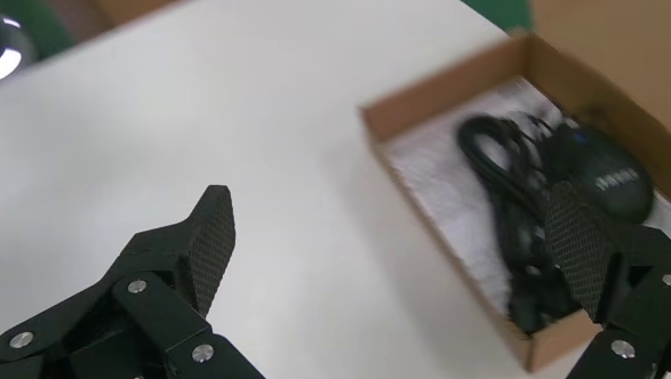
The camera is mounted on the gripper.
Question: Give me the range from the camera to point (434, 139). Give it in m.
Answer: About 0.436 m.

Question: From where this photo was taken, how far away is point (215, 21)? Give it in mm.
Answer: About 653 mm.

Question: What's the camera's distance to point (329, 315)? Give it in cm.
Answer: About 38.0 cm.

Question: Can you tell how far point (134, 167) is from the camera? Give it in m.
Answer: About 0.535 m.

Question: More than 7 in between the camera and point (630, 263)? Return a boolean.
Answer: False

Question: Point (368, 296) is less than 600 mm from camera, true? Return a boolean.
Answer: True

